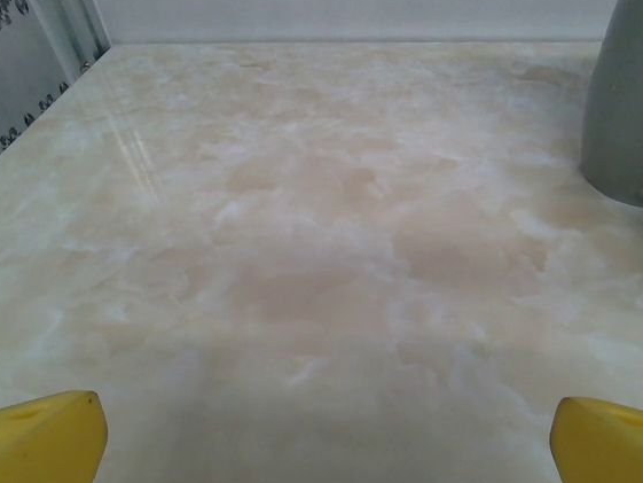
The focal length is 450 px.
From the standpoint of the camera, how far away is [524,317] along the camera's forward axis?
18.6 cm

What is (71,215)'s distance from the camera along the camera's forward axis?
252 mm

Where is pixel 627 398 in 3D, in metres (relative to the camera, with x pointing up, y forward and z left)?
(-0.056, 0.159, -0.110)

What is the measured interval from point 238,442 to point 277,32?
384 millimetres

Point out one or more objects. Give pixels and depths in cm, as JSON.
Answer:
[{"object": "pale mug", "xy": [641, 88], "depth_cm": 18.6}]

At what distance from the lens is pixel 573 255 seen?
0.207 metres

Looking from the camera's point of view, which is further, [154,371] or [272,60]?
[272,60]

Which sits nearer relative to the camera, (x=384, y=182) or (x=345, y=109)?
(x=384, y=182)

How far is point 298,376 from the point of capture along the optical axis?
174 mm

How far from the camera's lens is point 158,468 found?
6.02 inches

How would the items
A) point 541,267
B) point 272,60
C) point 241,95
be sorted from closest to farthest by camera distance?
point 541,267
point 241,95
point 272,60

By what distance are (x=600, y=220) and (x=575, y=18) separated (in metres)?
0.258

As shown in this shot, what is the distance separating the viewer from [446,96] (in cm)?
31.2

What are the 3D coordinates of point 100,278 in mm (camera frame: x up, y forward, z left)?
(-18, 217, 107)

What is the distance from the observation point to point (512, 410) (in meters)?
0.159

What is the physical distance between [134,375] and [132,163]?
152 millimetres

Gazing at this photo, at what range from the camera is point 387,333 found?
0.185 m

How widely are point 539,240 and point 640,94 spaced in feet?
0.238
